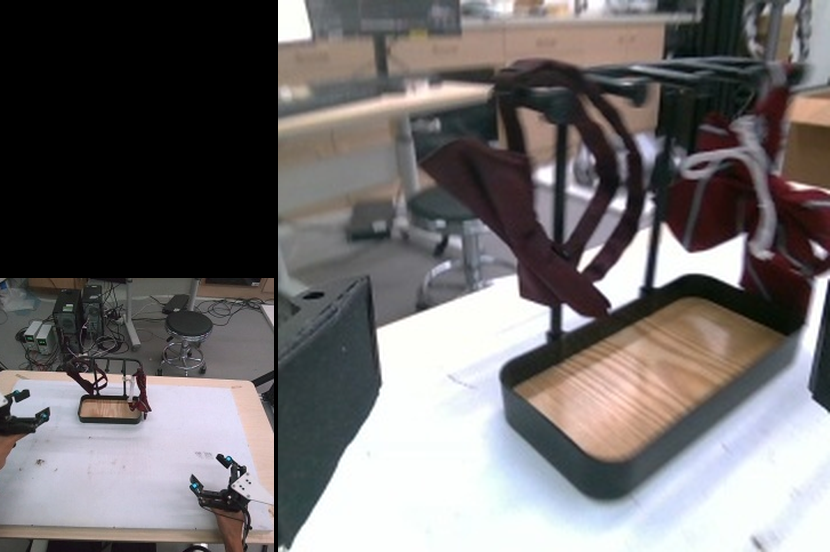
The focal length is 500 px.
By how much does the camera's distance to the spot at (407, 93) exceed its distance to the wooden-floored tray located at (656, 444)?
129.7 cm

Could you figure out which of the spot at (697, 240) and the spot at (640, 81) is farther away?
the spot at (697, 240)

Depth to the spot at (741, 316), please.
38.3 cm

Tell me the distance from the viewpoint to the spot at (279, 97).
140.2 cm

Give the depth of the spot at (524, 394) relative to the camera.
30.6 cm

